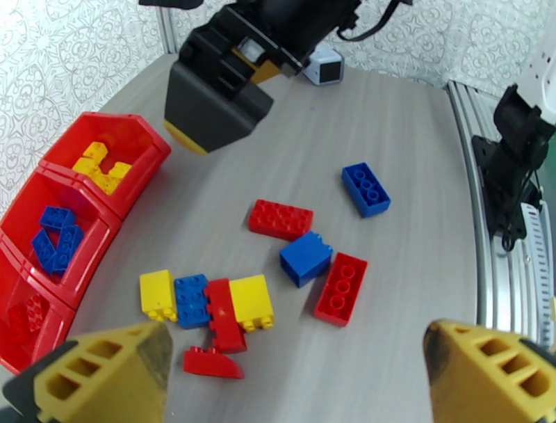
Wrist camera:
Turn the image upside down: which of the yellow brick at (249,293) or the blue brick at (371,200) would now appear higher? The yellow brick.
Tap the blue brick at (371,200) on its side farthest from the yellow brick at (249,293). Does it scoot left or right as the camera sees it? Left.
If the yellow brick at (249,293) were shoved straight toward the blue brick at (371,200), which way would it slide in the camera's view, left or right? Right.
